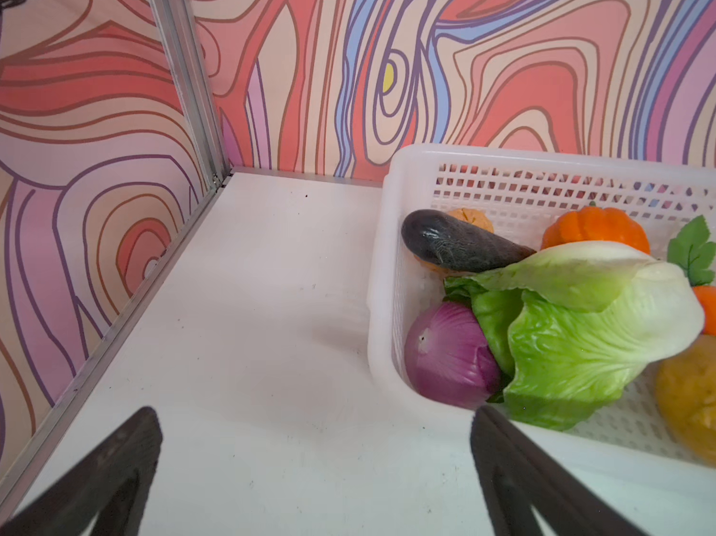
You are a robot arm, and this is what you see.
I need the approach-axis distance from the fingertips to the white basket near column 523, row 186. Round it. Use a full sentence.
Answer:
Depth-wise, along the approach, the white basket near column 523, row 186 lies in front of the fingers by 26 cm.
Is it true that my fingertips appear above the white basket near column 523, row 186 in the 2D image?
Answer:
No.
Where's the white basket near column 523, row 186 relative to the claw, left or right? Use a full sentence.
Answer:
Measured against the claw, the white basket near column 523, row 186 lies right.
